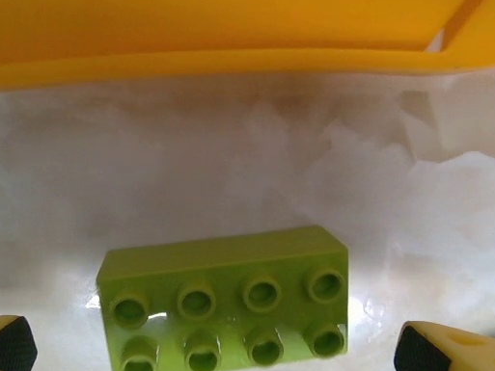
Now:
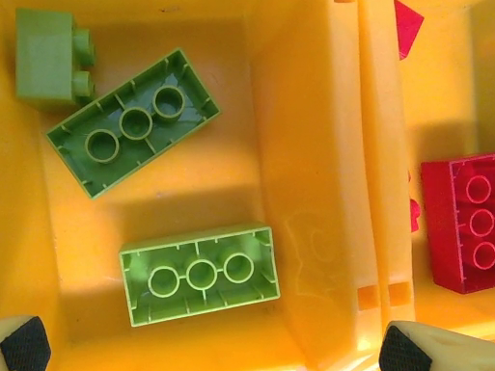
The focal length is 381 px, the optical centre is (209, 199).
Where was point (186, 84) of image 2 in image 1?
out of view
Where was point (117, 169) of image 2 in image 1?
out of view
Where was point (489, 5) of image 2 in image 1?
out of view
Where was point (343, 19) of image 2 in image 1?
out of view
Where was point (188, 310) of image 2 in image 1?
out of view
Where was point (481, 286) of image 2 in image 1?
out of view
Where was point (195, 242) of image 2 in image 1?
out of view
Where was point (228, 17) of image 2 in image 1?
out of view
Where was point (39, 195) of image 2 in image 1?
out of view
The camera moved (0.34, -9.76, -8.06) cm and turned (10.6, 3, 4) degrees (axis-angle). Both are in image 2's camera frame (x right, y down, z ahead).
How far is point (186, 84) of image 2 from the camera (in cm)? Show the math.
Match in image 1: out of view, so can't triangulate
Depth by eye: about 15.8 cm
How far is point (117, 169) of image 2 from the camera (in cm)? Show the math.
Match in image 1: out of view, so can't triangulate
Depth by eye: about 15.4 cm
